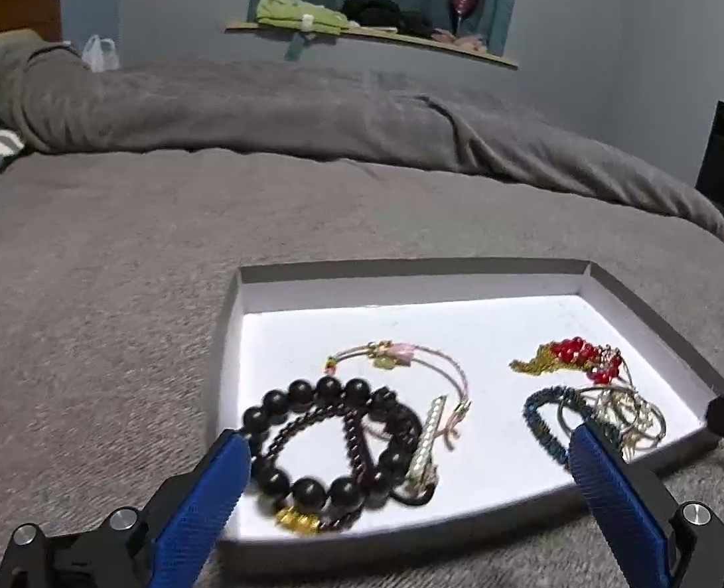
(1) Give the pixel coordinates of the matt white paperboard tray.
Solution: (x=411, y=272)
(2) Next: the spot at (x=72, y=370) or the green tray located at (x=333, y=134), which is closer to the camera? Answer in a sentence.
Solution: I can't find the green tray in this picture.
